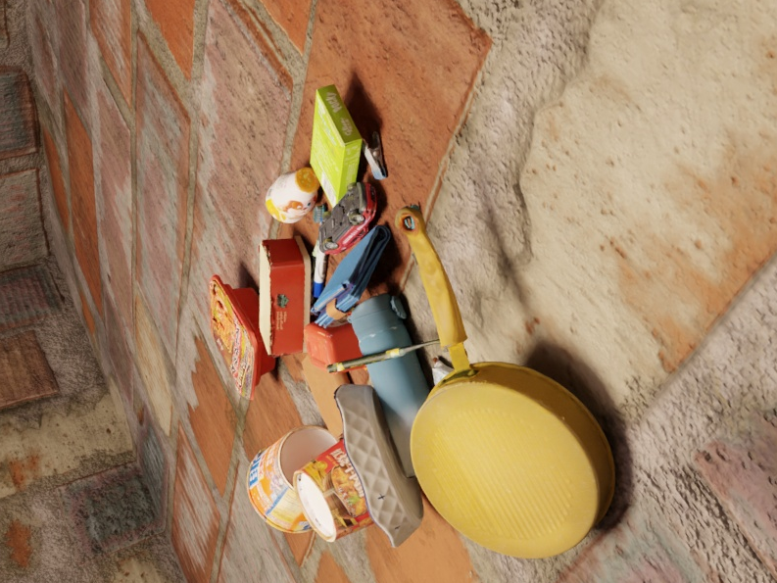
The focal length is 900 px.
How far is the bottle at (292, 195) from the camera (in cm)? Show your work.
Endpoints: (292, 171), (292, 223)
Physical size ≈ 7.1 cm
Apparent size = 223 - 171 = 52 px
Distance = focal length * physical size / apparent size = 900 * 7.1 / 52 = 122.9 cm
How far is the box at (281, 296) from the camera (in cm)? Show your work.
Endpoints: (284, 238), (284, 354)
Physical size ≈ 17.2 cm
Apparent size = 354 - 238 = 116 px
Distance = focal length * physical size / apparent size = 900 * 17.2 / 116 = 133.4 cm
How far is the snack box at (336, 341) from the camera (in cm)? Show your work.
Endpoints: (304, 350), (354, 333)
Physical size ≈ 7.0 cm
Apparent size = sqrt((354 - 304)^2 + (350 - 333)^2) = 53 px
Distance = focal length * physical size / apparent size = 900 * 7.0 / 53 = 118.9 cm
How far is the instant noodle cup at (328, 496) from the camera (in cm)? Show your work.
Endpoints: (320, 454), (350, 533)
Physical size ≈ 12.0 cm
Apparent size = sqrt((350 - 320)^2 + (533 - 454)^2) = 85 px
Distance = focal length * physical size / apparent size = 900 * 12.0 / 85 = 127.1 cm
